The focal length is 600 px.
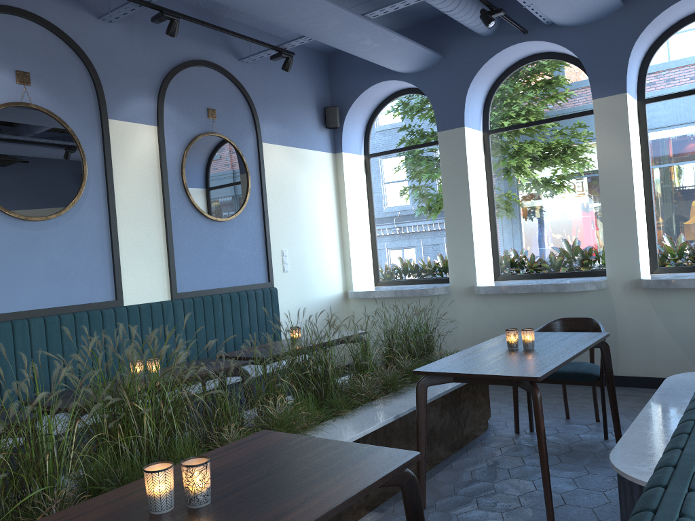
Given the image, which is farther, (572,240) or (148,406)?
(572,240)

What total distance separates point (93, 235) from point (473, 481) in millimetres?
3337

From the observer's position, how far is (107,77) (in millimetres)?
4917

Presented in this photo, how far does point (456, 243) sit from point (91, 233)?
11.9 ft

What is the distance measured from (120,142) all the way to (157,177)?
0.43 m

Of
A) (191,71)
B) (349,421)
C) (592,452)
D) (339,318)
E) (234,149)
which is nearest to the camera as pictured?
(349,421)

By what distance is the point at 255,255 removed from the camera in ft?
20.2

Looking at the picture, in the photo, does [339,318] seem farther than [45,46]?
Yes

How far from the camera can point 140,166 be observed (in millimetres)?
5115

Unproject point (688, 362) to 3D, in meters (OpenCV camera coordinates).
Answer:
(2.98, 0.89, 5.25)

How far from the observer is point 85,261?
466cm

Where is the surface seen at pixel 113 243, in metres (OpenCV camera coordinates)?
(-1.88, -0.13, 4.84)

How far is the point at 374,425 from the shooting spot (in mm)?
3288

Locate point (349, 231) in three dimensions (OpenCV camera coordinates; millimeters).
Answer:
(29, -352, 7344)

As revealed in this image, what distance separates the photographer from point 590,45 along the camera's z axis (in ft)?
18.4

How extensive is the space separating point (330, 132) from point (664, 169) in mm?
3666

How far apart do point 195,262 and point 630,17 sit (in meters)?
4.50

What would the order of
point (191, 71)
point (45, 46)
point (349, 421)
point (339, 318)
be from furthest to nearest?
point (339, 318), point (191, 71), point (45, 46), point (349, 421)

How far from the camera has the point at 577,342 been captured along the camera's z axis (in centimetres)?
376

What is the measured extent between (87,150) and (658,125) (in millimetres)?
5124

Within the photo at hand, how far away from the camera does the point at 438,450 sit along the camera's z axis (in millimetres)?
3914

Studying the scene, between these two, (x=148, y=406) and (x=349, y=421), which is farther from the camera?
(x=349, y=421)

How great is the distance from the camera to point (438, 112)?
6.54m
